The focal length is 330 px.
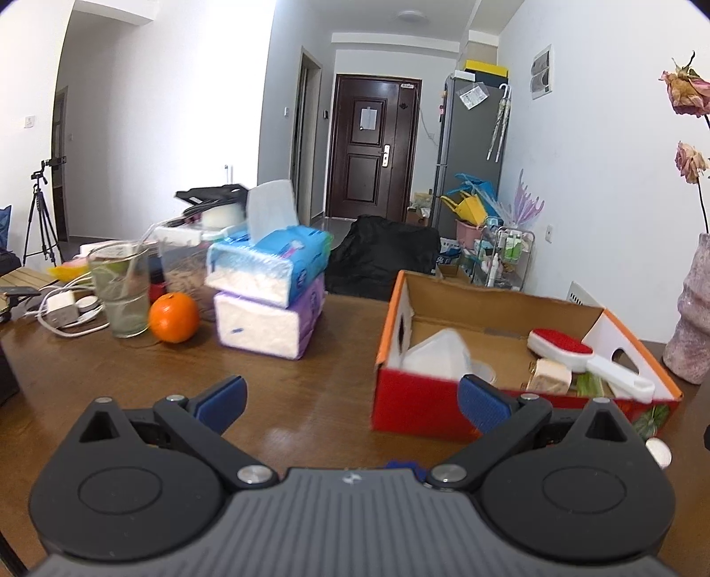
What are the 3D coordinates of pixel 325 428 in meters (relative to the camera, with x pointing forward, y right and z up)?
(0.272, -0.024, -0.115)

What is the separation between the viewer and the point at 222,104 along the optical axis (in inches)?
88.24

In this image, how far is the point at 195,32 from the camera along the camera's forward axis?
6.458 ft

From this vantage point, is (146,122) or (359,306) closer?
(359,306)

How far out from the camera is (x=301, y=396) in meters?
0.309

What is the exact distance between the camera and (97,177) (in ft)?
8.789

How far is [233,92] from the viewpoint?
7.195ft

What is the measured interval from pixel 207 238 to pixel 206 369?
15.1 cm

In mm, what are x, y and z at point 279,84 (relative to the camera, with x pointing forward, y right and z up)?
(2466, -650, 1874)

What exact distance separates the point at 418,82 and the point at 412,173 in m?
1.323

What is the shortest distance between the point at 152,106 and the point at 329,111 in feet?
8.177

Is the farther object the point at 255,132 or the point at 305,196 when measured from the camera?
the point at 305,196

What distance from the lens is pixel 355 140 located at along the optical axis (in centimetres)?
429.7

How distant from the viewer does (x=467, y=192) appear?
8.186 feet

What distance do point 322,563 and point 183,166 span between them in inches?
122.40

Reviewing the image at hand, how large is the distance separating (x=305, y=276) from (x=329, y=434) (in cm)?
16.5

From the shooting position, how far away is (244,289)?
0.336 metres

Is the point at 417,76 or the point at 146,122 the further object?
the point at 417,76

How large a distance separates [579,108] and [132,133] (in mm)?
3593

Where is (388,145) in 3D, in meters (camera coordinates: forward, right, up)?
(4.264, 0.484, 2.087)

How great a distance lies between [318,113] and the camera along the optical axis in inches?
145.11

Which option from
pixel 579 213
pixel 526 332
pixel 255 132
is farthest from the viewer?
pixel 255 132

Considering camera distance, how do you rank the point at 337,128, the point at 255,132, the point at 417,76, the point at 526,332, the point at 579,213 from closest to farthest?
the point at 526,332 < the point at 579,213 < the point at 255,132 < the point at 417,76 < the point at 337,128
